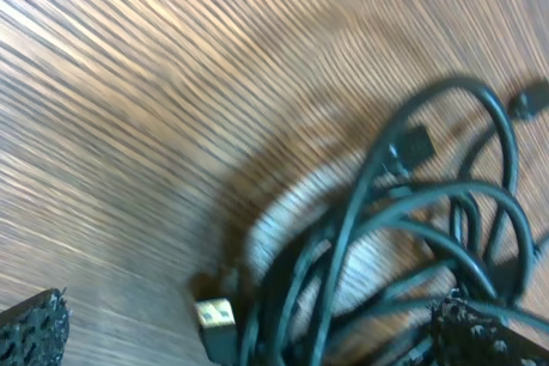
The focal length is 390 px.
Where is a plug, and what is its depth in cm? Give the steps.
Pixel: (219, 333)
Opposite edges: (200, 335), (236, 328)
Size in pixels = √((236 - 200)² + (335 - 328)²) = 37 px
True size ≈ 1.3 cm
Depth = focal length · true size / size in pixels = 390 · 1.3 / 37 = 13.7 cm
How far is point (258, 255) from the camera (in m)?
0.147
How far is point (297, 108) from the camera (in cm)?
13.6
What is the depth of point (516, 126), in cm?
20.0
